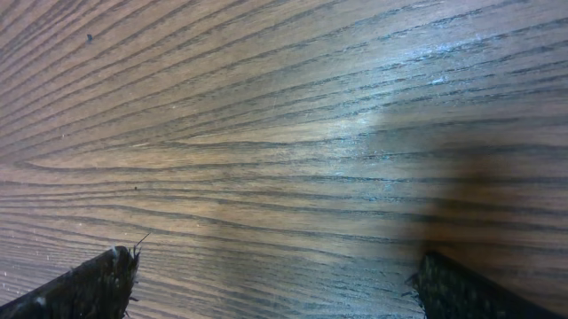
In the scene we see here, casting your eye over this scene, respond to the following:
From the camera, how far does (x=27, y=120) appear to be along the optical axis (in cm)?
19.3

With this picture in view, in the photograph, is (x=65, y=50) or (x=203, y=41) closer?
(x=203, y=41)

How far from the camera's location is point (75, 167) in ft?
0.574

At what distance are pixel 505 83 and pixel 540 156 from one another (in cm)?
2.3

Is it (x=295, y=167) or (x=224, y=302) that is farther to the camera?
(x=224, y=302)

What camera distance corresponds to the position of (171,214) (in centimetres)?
14.5

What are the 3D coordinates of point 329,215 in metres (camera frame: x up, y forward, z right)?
(-0.022, 0.111, 0.018)

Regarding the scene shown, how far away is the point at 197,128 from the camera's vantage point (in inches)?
5.26

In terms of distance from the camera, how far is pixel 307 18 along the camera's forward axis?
10.8cm

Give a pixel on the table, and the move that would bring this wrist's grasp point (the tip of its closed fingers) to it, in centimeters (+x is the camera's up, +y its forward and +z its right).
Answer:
(382, 116), offset (4.9, 0.5, 3.5)

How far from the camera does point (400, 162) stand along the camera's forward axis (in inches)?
3.88

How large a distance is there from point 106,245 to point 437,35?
19.4 centimetres

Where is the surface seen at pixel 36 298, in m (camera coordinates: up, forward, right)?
(-0.030, 0.061, -0.052)

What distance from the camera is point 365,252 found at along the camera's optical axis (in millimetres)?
106

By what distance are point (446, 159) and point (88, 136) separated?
0.600 feet

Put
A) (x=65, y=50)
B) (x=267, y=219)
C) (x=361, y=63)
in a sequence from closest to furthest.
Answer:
1. (x=361, y=63)
2. (x=267, y=219)
3. (x=65, y=50)

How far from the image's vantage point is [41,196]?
19.4 cm

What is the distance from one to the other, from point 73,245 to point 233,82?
15.5cm
